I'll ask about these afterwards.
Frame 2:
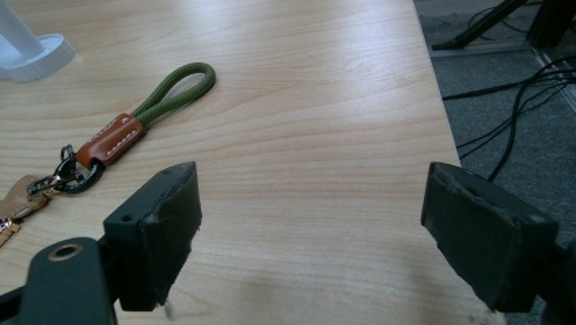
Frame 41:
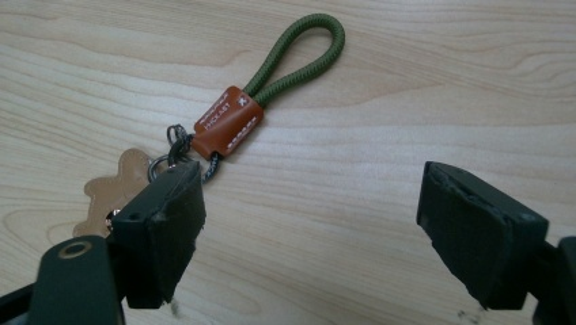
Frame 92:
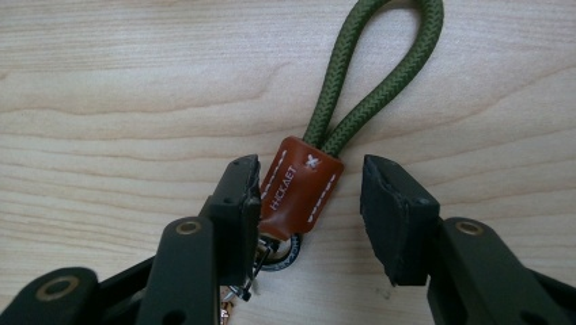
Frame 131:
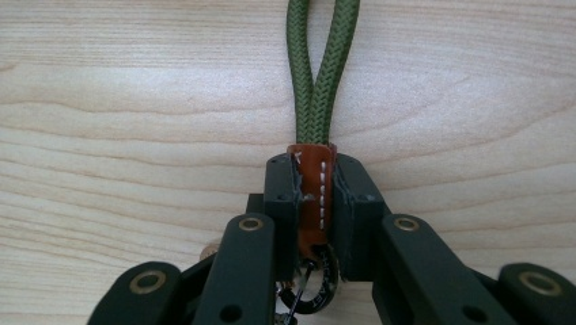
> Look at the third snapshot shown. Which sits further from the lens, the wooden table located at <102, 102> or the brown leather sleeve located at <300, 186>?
When the brown leather sleeve located at <300, 186> and the wooden table located at <102, 102> are compared by camera distance, the farther is the wooden table.
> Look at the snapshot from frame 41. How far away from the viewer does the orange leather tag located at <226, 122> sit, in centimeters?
The orange leather tag located at <226, 122> lies at roughly 15 centimeters from the camera.
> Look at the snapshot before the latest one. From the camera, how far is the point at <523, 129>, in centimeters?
The estimated depth of the point at <523, 129> from the camera is 10 centimeters.
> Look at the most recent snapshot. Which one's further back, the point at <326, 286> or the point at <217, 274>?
Comparing how far the point at <326, 286> and the point at <217, 274> are from the camera, the farther is the point at <326, 286>.
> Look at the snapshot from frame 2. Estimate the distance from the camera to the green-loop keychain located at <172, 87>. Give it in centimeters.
From the look of it, the green-loop keychain located at <172, 87> is 22 centimeters from the camera.
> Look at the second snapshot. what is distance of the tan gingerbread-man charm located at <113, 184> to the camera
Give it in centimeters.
The image puts the tan gingerbread-man charm located at <113, 184> at a depth of 16 centimeters.
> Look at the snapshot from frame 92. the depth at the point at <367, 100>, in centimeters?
In camera coordinates, the point at <367, 100> has a depth of 10 centimeters.
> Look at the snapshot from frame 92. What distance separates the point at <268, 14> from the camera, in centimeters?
The range from the camera to the point at <268, 14> is 11 centimeters.
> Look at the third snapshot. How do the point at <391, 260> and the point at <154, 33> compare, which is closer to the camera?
Of the point at <154, 33> and the point at <391, 260>, the one nearer the lens is the point at <391, 260>.
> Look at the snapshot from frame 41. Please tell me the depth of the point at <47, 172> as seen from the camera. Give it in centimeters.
The z-distance from the camera to the point at <47, 172> is 17 centimeters.
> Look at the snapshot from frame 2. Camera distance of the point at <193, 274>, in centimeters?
The point at <193, 274> has a depth from the camera of 12 centimeters.
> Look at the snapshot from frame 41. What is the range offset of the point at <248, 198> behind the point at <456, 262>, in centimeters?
Relative to the camera, the point at <248, 198> is deeper than the point at <456, 262> by 7 centimeters.
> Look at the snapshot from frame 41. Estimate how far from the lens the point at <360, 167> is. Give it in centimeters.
The camera sees the point at <360, 167> at a depth of 15 centimeters.
